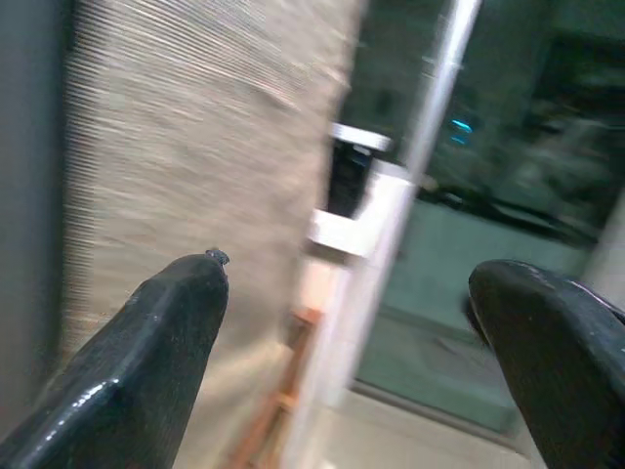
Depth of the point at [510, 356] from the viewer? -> Looks like 0.082 meters.
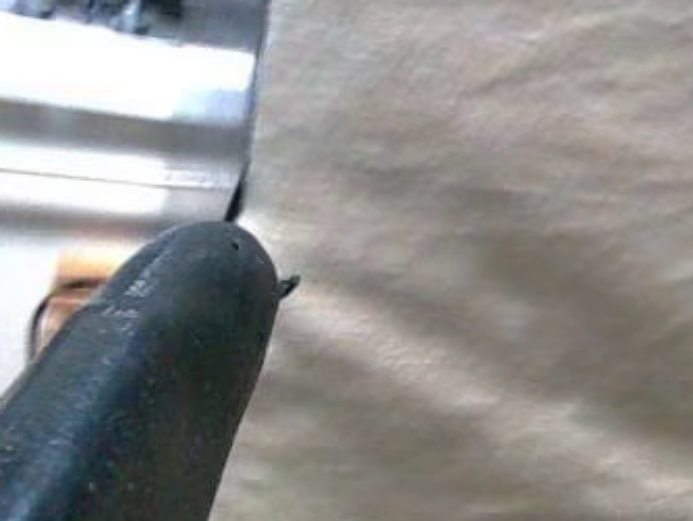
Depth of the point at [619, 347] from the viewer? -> Looks like 0.279 meters.
